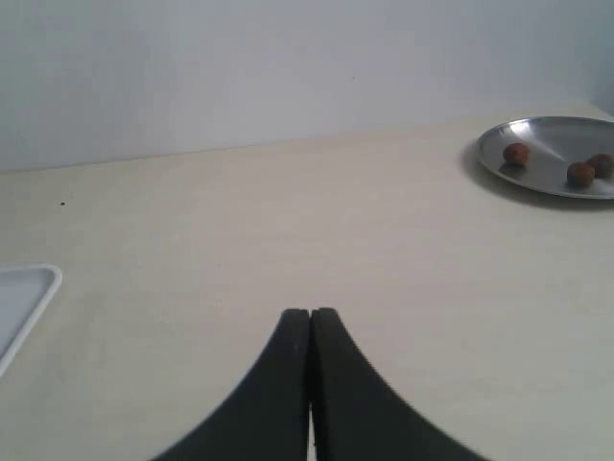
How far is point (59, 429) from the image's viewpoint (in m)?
0.314

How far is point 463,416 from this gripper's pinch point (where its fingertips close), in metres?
0.223

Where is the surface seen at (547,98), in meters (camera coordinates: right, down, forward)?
(0.346, -0.162, 0.682)

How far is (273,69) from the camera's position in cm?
62.9

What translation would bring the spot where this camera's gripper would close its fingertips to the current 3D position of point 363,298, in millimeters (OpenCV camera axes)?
(47, 38, 274)

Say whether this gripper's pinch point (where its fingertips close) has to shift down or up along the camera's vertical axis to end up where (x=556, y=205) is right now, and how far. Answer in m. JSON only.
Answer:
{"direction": "up", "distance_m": 0.041}

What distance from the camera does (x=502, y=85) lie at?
66.6 centimetres

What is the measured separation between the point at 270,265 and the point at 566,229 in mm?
281

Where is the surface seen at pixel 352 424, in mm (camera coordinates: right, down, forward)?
(7, 31, 69)

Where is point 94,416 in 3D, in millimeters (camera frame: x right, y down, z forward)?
(-142, 137, 321)

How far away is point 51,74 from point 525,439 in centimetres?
64.2

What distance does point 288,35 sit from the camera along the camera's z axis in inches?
23.86

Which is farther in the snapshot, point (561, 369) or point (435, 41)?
point (435, 41)

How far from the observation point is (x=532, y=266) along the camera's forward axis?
40.9 cm

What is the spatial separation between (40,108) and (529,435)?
0.658 meters

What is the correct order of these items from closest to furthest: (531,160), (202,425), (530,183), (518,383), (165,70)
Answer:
(202,425)
(518,383)
(530,183)
(531,160)
(165,70)

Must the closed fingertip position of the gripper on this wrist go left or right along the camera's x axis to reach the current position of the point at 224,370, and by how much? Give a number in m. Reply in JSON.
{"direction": "left", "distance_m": 0.061}

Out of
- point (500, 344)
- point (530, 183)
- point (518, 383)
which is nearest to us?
point (518, 383)

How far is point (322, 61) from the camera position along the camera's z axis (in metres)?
0.628

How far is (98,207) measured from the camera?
552mm

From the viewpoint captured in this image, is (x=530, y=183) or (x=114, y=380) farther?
(x=530, y=183)

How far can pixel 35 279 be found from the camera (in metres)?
0.446

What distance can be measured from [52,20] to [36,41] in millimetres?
36

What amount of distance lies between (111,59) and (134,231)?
248mm

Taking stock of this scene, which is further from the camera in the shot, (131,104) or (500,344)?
(131,104)

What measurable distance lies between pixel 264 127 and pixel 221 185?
0.456ft

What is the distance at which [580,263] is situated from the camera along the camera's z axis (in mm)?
407
